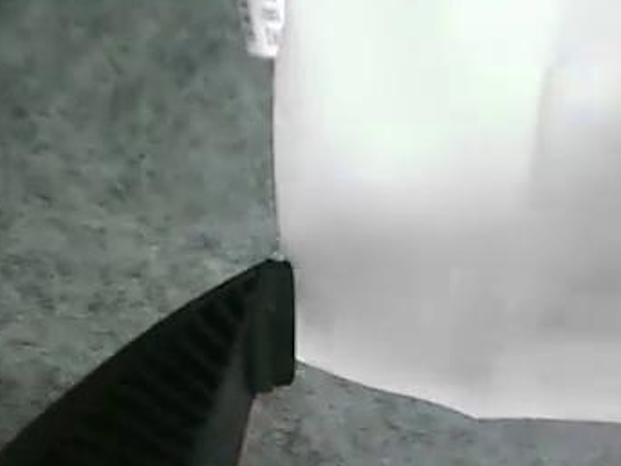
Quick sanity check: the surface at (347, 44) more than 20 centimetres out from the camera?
no
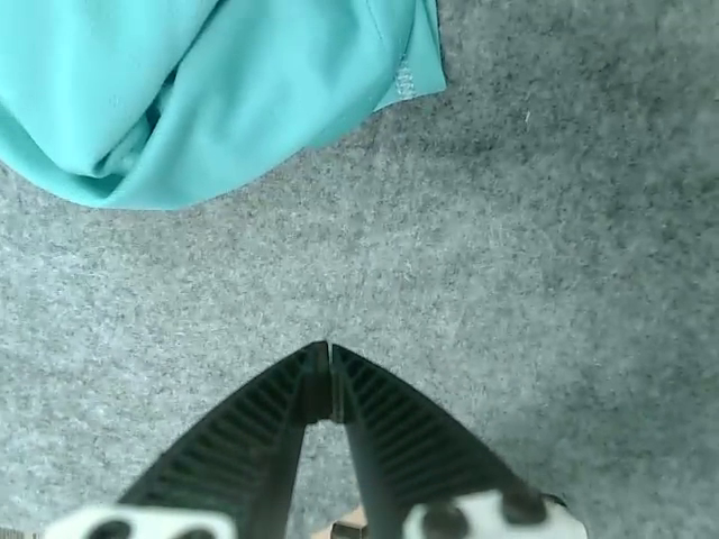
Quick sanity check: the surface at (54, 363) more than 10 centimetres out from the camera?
yes
